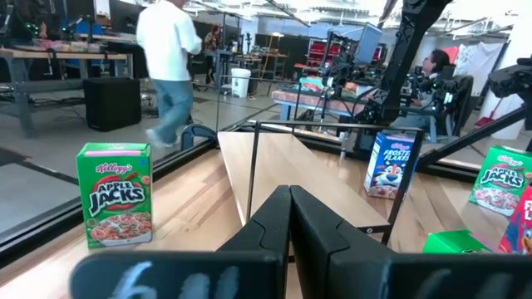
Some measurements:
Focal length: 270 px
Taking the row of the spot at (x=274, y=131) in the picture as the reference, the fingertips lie below it.
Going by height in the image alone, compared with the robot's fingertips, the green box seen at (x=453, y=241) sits lower.
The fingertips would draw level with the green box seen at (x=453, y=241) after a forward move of 0.079 m.
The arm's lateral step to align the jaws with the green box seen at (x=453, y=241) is 0.138 m to the right.
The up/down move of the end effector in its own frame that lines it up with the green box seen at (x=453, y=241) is 0.084 m down.
